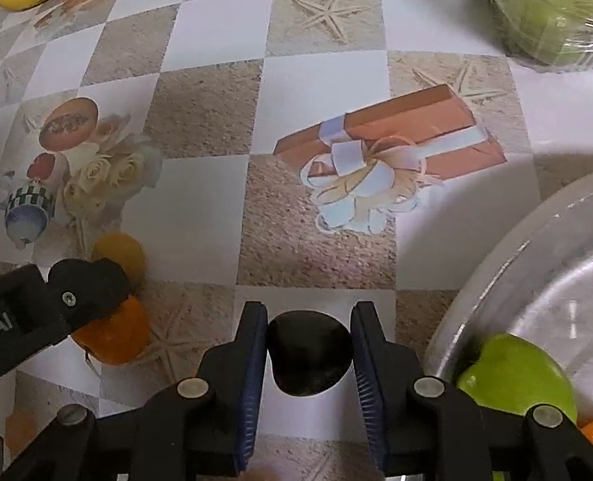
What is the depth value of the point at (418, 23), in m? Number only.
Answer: 0.186
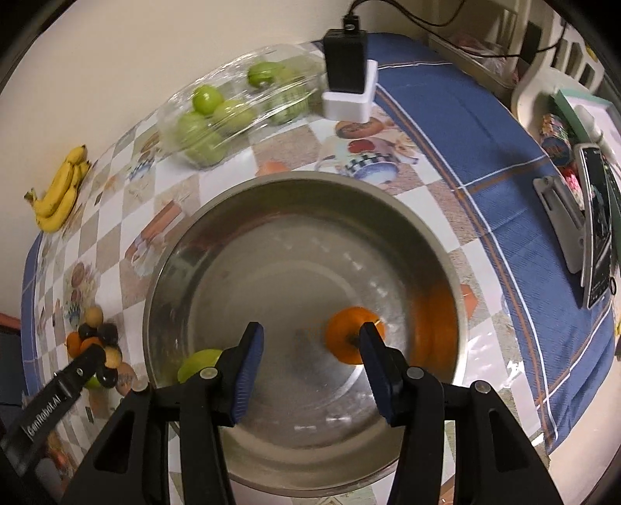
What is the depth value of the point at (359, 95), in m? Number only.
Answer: 0.189
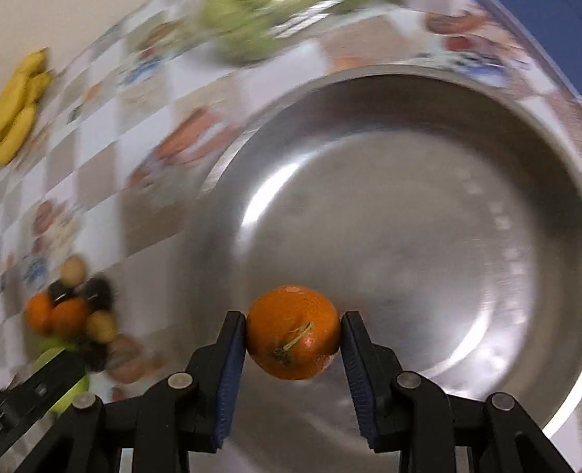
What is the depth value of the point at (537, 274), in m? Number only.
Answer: 0.138
